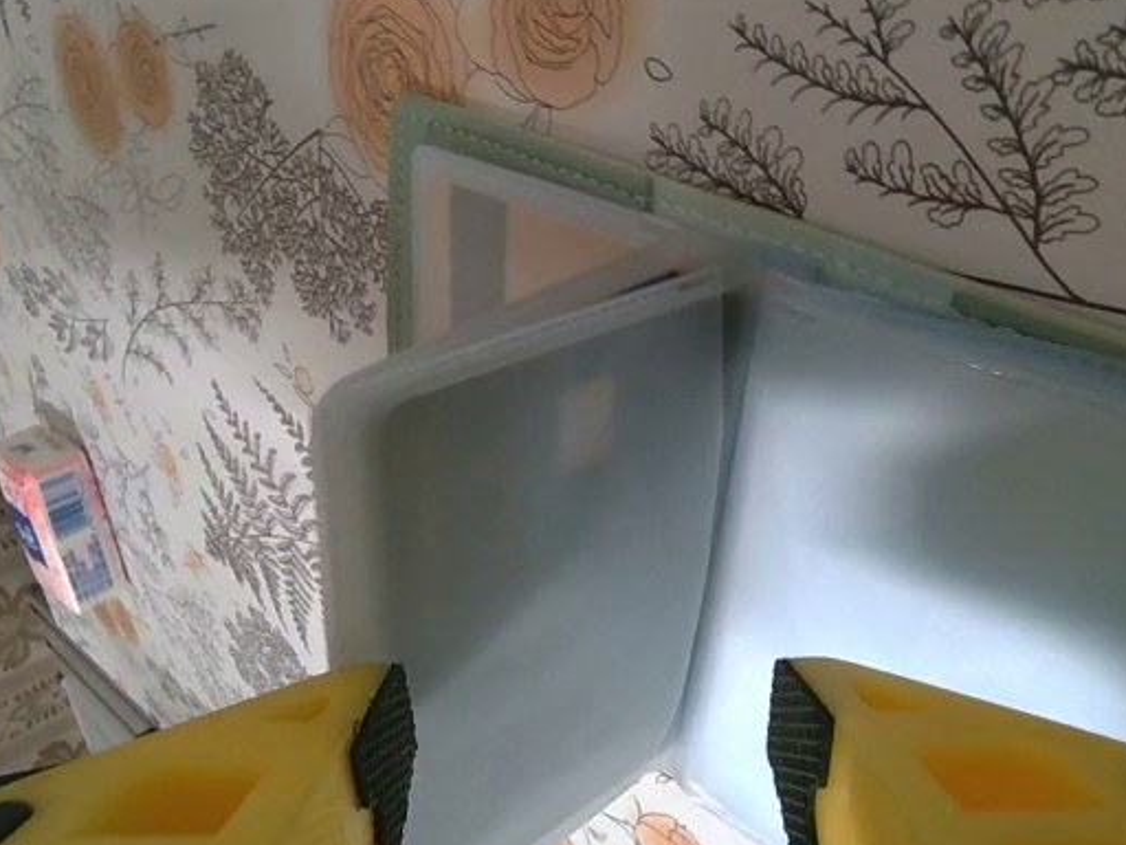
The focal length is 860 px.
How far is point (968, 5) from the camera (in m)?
0.089
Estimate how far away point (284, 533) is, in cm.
25.8
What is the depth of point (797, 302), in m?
0.112
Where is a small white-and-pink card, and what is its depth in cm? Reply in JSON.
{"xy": [53, 505], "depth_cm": 37.0}
